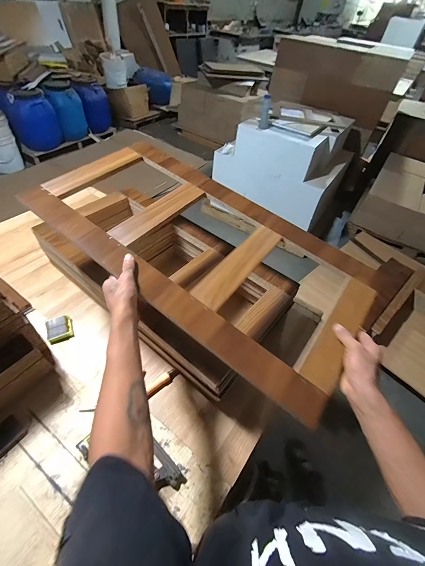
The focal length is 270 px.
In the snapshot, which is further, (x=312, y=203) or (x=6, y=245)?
(x=312, y=203)

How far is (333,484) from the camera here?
1296 millimetres

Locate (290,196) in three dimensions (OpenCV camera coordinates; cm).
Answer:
(65.0, -72.0, 223.8)

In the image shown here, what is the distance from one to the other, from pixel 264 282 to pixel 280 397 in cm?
41.9

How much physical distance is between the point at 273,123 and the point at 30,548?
249.2cm

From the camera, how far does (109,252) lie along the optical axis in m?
0.557

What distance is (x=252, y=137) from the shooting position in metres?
2.108

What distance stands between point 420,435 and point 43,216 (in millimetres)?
2092

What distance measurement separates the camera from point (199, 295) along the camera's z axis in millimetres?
512

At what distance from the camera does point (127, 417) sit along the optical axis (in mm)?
348

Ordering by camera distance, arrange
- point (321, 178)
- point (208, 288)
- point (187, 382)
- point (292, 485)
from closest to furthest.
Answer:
1. point (208, 288)
2. point (187, 382)
3. point (292, 485)
4. point (321, 178)

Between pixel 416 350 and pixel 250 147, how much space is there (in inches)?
74.10

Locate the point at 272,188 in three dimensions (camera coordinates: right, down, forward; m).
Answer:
(0.502, -0.795, 2.259)

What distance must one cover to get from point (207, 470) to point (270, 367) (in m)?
0.331

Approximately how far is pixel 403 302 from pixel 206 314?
1.929 metres

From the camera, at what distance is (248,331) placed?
2.209ft

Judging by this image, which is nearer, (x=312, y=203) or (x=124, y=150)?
(x=124, y=150)

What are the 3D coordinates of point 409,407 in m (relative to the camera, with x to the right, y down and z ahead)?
(1.174, 0.744, 1.603)

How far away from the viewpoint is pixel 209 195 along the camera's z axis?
0.703 m

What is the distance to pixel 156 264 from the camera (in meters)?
0.975

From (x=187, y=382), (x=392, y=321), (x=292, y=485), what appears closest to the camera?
(x=187, y=382)

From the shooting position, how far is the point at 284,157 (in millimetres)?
2083

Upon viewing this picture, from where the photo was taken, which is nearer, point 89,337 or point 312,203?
point 89,337
